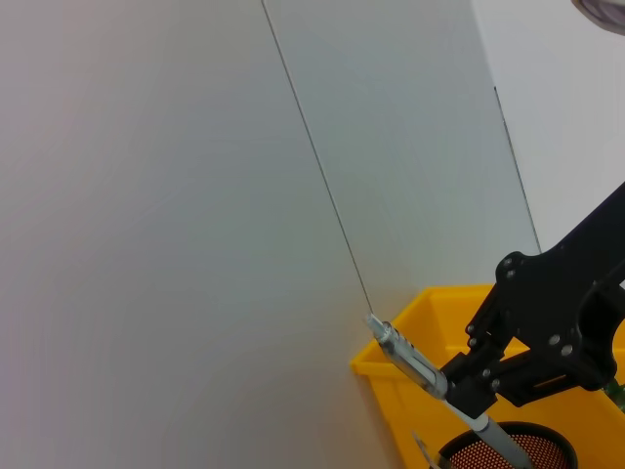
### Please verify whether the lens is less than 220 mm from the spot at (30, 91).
no

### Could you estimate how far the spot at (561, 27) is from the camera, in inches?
About 27.9 in.

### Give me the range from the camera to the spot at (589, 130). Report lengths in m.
Estimated at 0.739 m.

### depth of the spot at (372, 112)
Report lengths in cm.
The camera is 54.6 cm from the spot at (372, 112).

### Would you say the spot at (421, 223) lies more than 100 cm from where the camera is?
no

